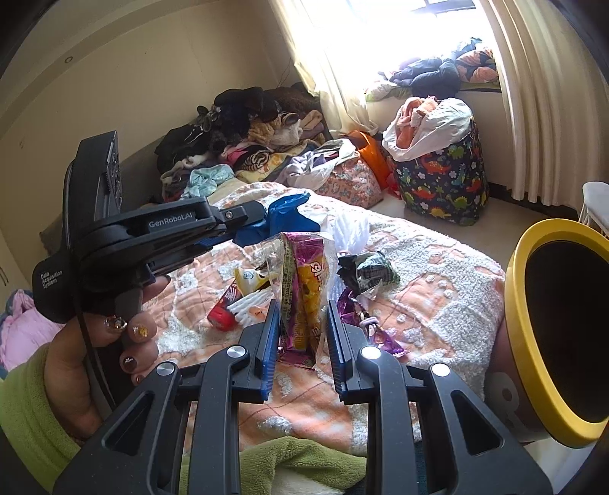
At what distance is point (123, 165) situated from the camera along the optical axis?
1.61 metres

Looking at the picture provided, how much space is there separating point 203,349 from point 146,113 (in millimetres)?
2477

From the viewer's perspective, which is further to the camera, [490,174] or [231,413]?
[490,174]

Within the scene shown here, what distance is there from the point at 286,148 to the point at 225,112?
0.55 metres

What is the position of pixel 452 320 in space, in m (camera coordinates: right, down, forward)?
(0.154, 0.072, 0.198)

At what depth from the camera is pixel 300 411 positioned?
169mm

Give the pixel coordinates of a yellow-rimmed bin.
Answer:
[552, 324]

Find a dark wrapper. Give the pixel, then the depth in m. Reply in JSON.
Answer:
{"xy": [365, 270], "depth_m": 0.242}

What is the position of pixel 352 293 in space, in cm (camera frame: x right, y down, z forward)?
(4.8, 4.2, 22.4)

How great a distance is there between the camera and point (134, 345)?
0.11 meters

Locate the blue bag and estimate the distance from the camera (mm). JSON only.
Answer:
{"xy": [286, 213], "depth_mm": 189}

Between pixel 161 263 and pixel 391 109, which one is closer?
pixel 161 263

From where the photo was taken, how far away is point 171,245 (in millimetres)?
122

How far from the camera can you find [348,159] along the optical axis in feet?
4.44

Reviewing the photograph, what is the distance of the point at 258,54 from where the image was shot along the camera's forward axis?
1.92 meters

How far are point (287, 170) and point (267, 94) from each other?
2.375ft

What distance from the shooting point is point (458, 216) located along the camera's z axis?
96.6 centimetres

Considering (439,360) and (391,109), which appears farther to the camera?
(391,109)

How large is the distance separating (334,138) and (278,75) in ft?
3.97

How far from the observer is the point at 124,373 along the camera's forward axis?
97 millimetres
